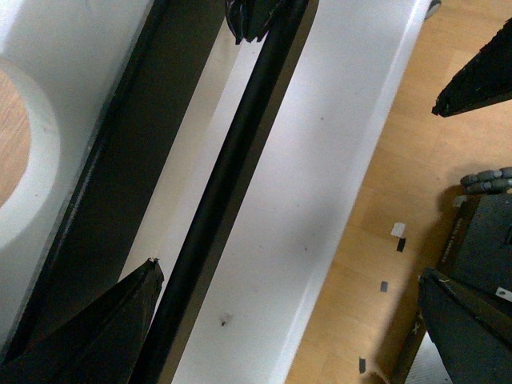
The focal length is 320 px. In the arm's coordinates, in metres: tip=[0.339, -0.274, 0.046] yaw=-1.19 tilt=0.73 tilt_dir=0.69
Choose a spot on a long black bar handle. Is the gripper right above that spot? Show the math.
Long black bar handle: pixel (214, 200)
Going straight down, the gripper lands at: (315, 257)
Error right in the image: about -0.016 m
Error up in the image: about 0.017 m
Image right, in the arm's axes = (cos(yaw), sin(yaw)) = (cos(-1.19), sin(-1.19)) = (0.372, -0.928)
Image up, in the arm's axes = (-sin(yaw), cos(yaw)) = (0.928, 0.372)
Move = error right * image right + error up * image up = -0.016 * (0.372, -0.928) + 0.017 * (0.928, 0.372) = (0.010, 0.021) m
Goal = tip + move = (0.339, -0.274) + (0.010, 0.021) = (0.349, -0.253) m
Distance to move = sqrt(0.010^2 + 0.021^2) = 0.023 m
Lined up (within 0.02 m)? 0.023 >= 0.02, so no
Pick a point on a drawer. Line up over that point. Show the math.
Drawer: pixel (311, 200)
Going straight down, the gripper lands at: (315, 257)
Error right in the image: about -0.002 m
Error up in the image: about 0.043 m
Image right, in the arm's axes = (cos(yaw), sin(yaw)) = (cos(-1.19), sin(-1.19)) = (0.372, -0.928)
Image up, in the arm's axes = (-sin(yaw), cos(yaw)) = (0.928, 0.372)
Move = error right * image right + error up * image up = -0.002 * (0.372, -0.928) + 0.043 * (0.928, 0.372) = (0.039, 0.018) m
Goal = tip + move = (0.339, -0.274) + (0.039, 0.018) = (0.378, -0.256) m
Distance to move = sqrt(0.039^2 + 0.018^2) = 0.043 m
Lined up before the move (within 0.02 m)? 0.043 >= 0.02, so no
